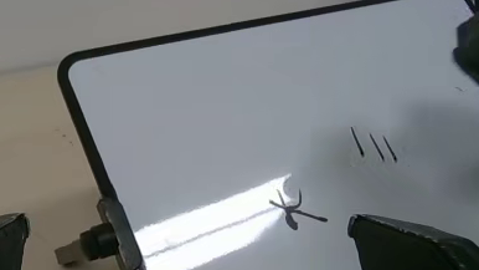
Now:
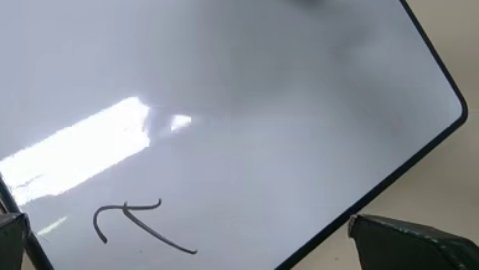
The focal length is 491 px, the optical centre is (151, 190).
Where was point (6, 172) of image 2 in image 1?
[152, 266]
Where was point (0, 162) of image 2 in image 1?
[147, 257]
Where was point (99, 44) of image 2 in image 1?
[244, 159]
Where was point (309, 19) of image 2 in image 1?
[449, 146]
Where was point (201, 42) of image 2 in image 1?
[338, 163]
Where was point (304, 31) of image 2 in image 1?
[443, 158]
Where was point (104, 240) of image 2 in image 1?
out of view
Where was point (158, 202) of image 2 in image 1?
out of view
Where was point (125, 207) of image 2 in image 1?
out of view
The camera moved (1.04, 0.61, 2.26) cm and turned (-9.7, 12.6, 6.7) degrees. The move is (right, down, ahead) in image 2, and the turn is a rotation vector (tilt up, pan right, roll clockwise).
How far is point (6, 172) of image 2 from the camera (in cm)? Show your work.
In image 1: (152, 266)
Lens distortion: small
With the camera's turn undone = (152, 266) rotated by (9.7, -12.6, -6.7) degrees = (47, 189)
Shift in x = 47 - 6 = 41 px
Pixels from centre = 47 - 151 = -104 px
Depth = (focal length * move right - pixels from centre * move ahead) / shift = (491 * 1.04 - (-104) * 2.26) / 41 = (510.64 - (-235.04)) / 41 = 745.68 / 41 = 18.2 cm
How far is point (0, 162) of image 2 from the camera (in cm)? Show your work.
In image 1: (147, 257)
Lens distortion: small
With the camera's turn undone = (147, 257) rotated by (9.7, -12.6, -6.7) degrees = (41, 180)
Shift in x = 41 - 0 = 41 px
Pixels from centre = 41 - 151 = -110 px
Depth = (focal length * move right - pixels from centre * move ahead) / shift = (491 * 1.04 - (-110) * 2.26) / 41 = (510.64 - (-248.6)) / 41 = 759.24 / 41 = 18.5 cm
